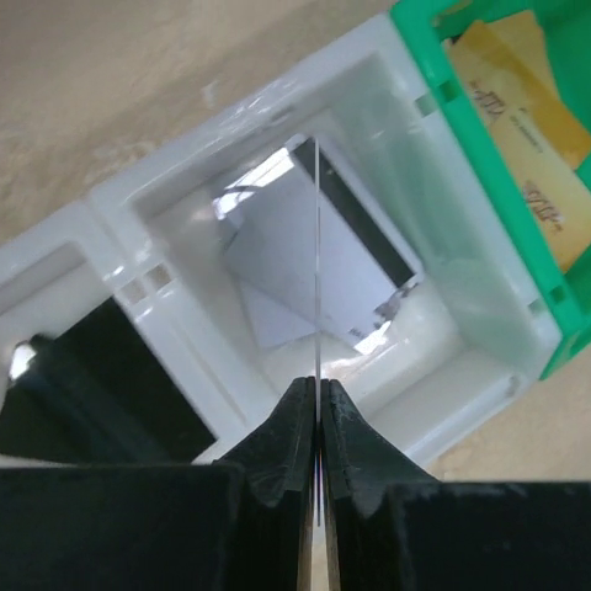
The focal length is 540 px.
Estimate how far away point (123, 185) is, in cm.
17.3
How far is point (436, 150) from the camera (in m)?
0.194
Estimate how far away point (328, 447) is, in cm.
9.3
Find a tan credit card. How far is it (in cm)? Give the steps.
Position in the image: (571, 216)
Opposite edges: (491, 126), (588, 246)
Size in pixels = sqrt((588 - 491)**2 + (246 - 126)**2) = 154 px
Physical size ~ 8.6 cm
Depth = focal length * physical size / size in pixels = 540 * 8.6 / 154 = 30.2 cm
